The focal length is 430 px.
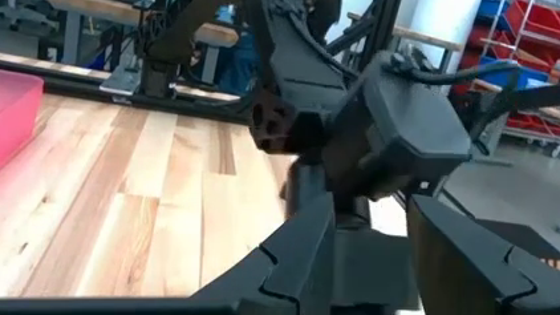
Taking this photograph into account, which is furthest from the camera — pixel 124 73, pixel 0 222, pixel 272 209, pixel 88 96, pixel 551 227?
pixel 551 227

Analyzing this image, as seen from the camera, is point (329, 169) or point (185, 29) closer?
point (329, 169)

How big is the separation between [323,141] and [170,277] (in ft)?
0.593

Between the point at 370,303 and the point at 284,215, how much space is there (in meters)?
0.284

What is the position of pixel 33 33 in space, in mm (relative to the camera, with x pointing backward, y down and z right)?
(-3666, -1004, -1976)

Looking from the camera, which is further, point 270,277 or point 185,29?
point 185,29

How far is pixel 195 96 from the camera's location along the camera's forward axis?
2.618ft

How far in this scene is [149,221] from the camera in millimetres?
438

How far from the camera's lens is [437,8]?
11.844ft

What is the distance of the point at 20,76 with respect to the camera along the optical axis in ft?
1.762

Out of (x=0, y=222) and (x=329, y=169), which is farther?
(x=0, y=222)

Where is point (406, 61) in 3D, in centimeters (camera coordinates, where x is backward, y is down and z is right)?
(-23.2, -5.4, 7.1)

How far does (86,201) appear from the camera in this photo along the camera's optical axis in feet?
1.471

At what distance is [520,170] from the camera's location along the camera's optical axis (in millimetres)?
3879

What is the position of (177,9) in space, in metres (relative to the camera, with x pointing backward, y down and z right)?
(-0.629, -0.212, -0.146)

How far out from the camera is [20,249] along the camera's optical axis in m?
0.366

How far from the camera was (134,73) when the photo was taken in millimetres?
824

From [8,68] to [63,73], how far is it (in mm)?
74

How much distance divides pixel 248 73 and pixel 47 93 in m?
1.606

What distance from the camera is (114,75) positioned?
79.6 centimetres

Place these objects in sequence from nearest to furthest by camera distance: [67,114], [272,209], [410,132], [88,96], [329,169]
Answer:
[410,132]
[329,169]
[272,209]
[67,114]
[88,96]

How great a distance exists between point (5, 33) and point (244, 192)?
383.9 centimetres

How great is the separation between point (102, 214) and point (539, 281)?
1.400ft
